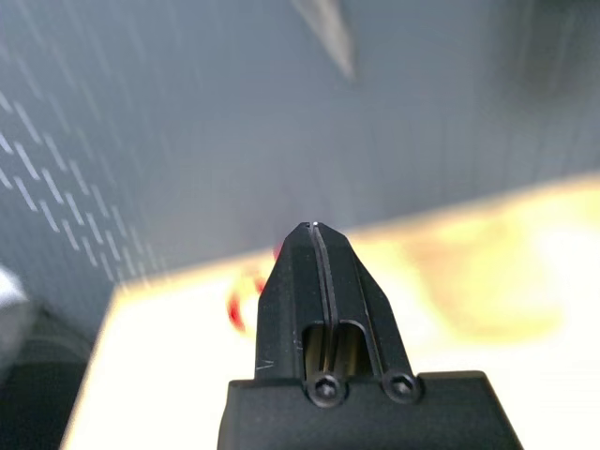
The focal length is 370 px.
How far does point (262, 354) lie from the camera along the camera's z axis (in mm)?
78

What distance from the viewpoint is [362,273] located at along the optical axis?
0.322 ft

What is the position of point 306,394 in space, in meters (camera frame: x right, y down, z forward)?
(0.001, 0.028, 0.061)

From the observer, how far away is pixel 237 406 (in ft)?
0.192

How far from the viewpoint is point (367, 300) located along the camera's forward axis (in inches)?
3.52

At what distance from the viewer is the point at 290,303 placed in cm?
8.8

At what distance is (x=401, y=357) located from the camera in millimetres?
77

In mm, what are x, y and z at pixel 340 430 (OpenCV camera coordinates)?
(6, 31, 55)

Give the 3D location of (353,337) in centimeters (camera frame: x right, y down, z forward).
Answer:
(1.3, 2.6, 8.4)

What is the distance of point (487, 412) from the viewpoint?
2.37 inches

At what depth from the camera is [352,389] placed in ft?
0.205

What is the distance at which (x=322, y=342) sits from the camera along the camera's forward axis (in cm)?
8.5
